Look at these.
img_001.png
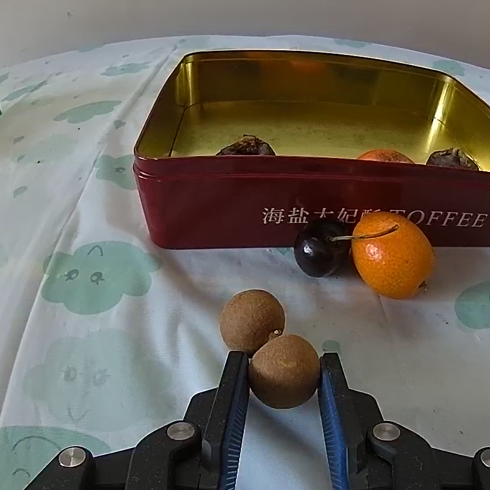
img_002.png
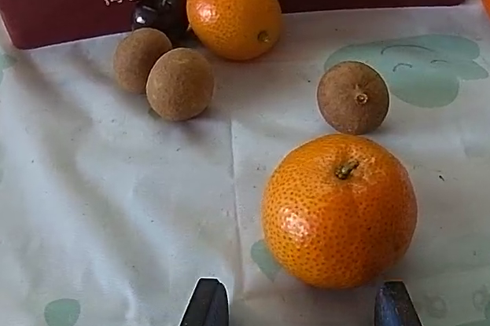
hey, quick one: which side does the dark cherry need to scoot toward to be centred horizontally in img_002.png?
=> right
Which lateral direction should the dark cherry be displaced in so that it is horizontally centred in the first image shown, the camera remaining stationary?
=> left
